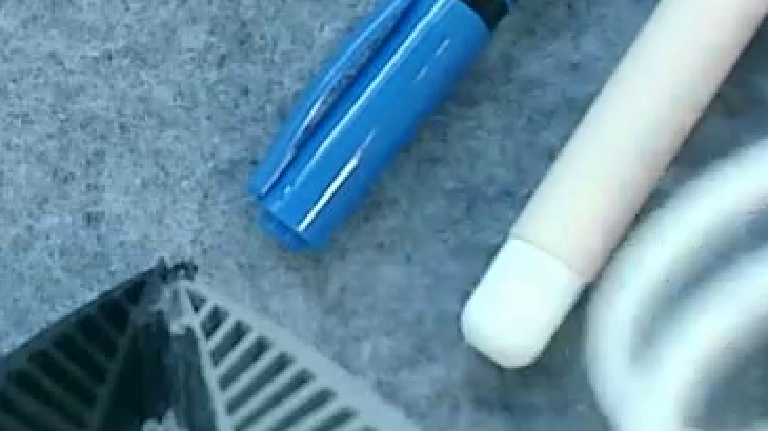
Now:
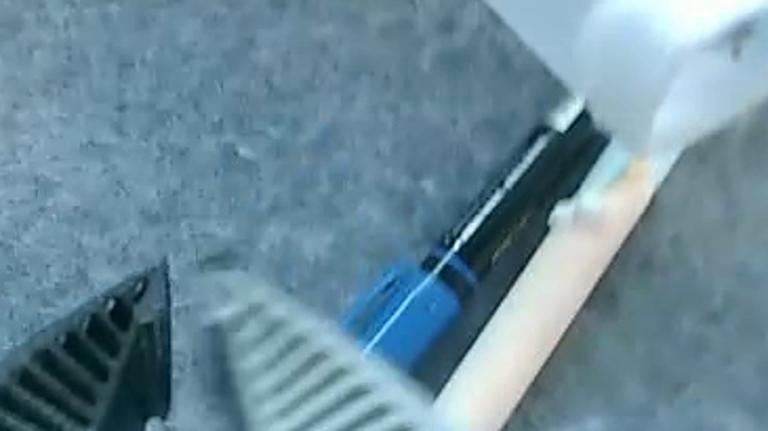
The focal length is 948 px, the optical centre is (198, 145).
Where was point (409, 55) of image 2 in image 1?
out of view
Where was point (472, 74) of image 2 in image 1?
out of view
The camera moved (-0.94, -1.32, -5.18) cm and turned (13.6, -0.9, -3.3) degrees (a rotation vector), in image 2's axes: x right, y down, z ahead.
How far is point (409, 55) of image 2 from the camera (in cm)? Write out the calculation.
Match in image 1: out of view, so can't triangulate
Estimated depth ≈ 21.2 cm
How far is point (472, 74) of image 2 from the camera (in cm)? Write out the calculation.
Match in image 1: out of view, so can't triangulate
Estimated depth ≈ 20.8 cm
